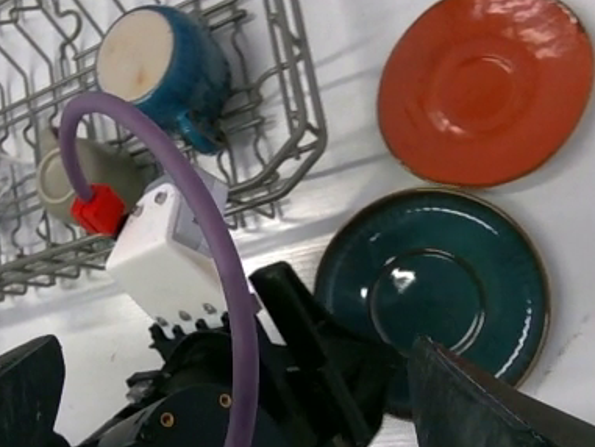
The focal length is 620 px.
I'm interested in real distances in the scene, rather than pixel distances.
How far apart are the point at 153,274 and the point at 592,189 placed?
24.9 centimetres

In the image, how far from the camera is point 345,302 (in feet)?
1.30

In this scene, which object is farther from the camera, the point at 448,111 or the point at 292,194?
the point at 292,194

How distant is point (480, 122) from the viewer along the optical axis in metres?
0.37

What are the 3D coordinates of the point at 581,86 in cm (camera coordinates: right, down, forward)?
(15.5, -7.4, 35.4)

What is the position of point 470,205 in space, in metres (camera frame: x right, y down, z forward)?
(0.102, -0.010, 0.373)

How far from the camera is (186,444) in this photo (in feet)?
0.57

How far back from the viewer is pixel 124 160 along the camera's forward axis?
1.453ft

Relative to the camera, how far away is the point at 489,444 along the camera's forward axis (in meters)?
0.10

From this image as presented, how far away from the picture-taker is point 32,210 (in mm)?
502

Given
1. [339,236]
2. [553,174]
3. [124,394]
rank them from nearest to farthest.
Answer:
[553,174] → [339,236] → [124,394]

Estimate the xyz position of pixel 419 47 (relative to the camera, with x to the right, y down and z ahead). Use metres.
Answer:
(0.074, -0.106, 0.391)

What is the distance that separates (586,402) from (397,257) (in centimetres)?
13.4

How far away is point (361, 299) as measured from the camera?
395 millimetres

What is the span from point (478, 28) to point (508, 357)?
193mm

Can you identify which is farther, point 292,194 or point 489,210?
point 292,194

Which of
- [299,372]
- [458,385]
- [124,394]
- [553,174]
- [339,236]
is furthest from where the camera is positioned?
[124,394]

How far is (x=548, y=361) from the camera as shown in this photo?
35.3cm

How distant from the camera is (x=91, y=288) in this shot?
1.582ft

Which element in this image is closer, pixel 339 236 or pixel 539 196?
pixel 539 196

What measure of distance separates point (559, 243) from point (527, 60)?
0.349ft

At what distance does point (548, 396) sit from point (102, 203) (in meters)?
0.27

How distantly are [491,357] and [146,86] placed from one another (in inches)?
10.54
